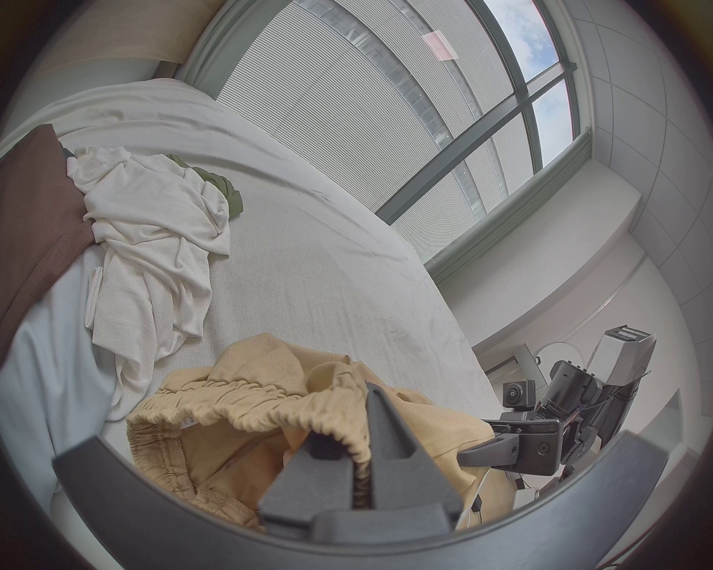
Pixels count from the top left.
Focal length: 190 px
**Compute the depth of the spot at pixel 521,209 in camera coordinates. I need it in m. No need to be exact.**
1.44

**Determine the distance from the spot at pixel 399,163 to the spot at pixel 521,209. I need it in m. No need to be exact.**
1.35

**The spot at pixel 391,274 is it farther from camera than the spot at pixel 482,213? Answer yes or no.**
No.

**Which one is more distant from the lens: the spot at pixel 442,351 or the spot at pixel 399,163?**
spot at pixel 399,163

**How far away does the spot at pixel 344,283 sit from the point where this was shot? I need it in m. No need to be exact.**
0.41

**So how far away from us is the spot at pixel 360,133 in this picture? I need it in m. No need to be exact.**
0.98

